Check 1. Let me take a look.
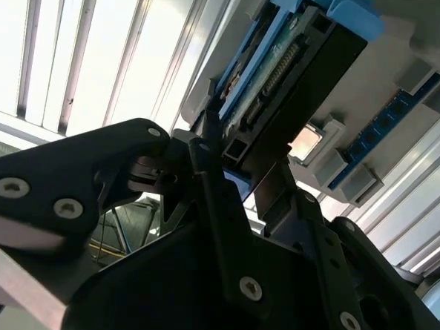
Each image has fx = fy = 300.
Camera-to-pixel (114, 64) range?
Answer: It's 25.9 cm away.
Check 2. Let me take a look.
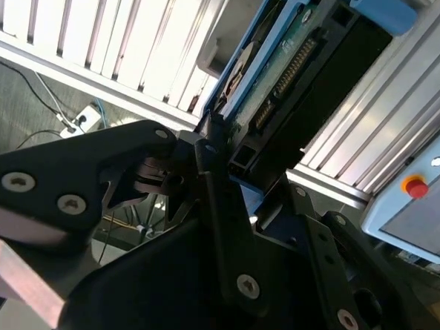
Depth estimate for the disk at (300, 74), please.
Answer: About 10.2 cm.
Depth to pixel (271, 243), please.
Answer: About 9.2 cm.
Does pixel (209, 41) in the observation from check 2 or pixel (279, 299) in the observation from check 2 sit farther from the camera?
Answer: Pixel (209, 41) in the observation from check 2 lies farther out.
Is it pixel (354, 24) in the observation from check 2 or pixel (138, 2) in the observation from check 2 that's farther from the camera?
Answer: Farther: pixel (138, 2) in the observation from check 2
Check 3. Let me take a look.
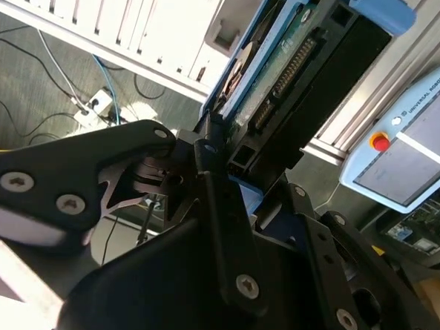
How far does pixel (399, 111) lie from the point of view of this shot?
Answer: Roughly 55.2 cm.
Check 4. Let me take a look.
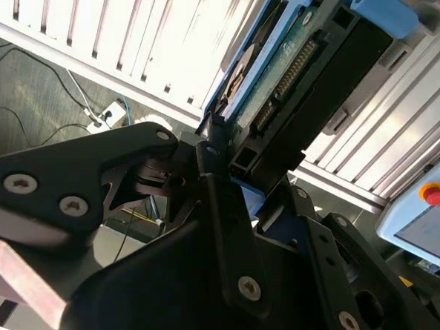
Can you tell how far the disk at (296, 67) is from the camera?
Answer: It's roughly 10.4 cm from the lens.
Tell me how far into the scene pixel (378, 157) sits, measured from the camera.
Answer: Pixel (378, 157) sits about 49.2 cm away.
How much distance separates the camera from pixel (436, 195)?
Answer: That's 45.8 cm.
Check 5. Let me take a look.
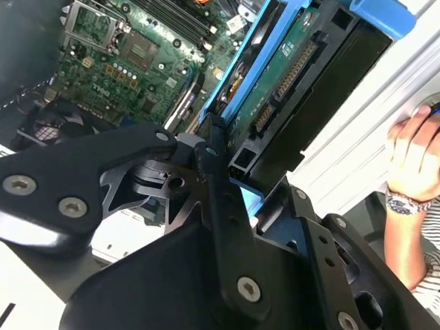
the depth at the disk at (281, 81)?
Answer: Close to 10.7 cm.
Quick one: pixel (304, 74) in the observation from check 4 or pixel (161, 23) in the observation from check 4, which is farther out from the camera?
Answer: Farther: pixel (161, 23) in the observation from check 4
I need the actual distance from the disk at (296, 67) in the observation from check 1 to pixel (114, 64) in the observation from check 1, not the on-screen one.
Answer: My estimate is 20.2 cm.
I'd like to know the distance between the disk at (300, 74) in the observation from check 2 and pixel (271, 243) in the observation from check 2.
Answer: They're about 5.8 cm apart.
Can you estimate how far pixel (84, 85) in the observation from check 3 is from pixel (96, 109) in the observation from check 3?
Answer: 12.9 cm or so.
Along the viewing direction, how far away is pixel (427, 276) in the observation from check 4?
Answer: That's 167.3 cm.
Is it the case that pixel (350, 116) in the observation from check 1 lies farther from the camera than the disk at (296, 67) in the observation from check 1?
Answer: Yes
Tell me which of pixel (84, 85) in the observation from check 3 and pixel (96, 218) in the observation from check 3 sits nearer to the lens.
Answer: Going with pixel (96, 218) in the observation from check 3.
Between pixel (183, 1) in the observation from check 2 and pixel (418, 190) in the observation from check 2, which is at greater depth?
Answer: Looks like pixel (418, 190) in the observation from check 2.
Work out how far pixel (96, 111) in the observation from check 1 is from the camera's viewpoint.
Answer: That's 28.3 cm.
